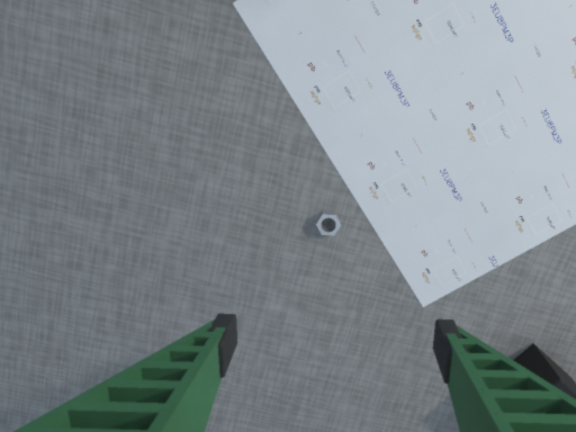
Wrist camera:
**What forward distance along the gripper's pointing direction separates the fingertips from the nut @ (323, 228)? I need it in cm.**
Approximately 11 cm

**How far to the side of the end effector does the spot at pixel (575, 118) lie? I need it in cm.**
13 cm to the right

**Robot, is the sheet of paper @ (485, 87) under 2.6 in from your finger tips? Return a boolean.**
False

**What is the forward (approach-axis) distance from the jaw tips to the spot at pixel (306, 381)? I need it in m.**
Approximately 0.11 m

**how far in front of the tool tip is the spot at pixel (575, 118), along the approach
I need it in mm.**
Approximately 114 mm

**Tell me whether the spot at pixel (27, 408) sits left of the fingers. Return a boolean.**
True

